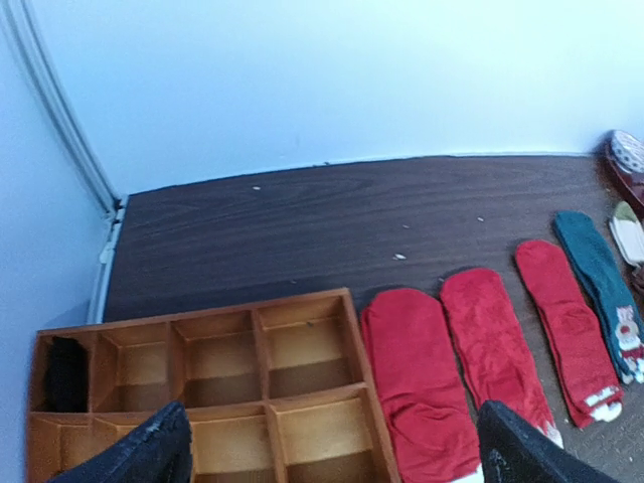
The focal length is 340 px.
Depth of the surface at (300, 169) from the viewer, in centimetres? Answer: 47.7 centimetres or so.
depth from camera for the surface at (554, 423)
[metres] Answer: Its depth is about 0.262 metres.
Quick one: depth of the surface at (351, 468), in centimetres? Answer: I'd estimate 25.2 centimetres.
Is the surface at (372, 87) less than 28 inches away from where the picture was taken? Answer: yes
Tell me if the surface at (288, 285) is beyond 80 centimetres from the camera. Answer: no
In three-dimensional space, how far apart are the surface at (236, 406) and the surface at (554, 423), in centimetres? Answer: That's roughly 30.8 centimetres.
